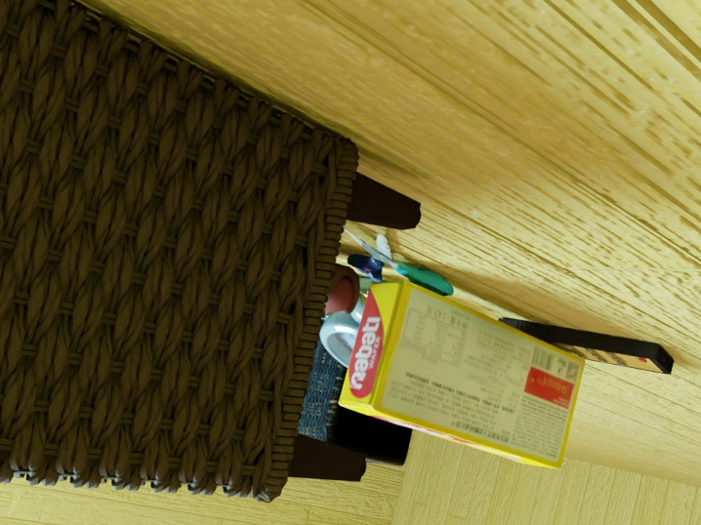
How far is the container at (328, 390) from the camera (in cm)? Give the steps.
Edges: (305, 393), (411, 432)
Real size: about 10.9 cm
Size in the image = sqrt((411 - 305)^2 + (432 - 393)^2) = 113 px
Focal length: about 900 px
Distance from the camera = focal length * real size / size in the image = 900 * 10.9 / 113 = 86.8 cm
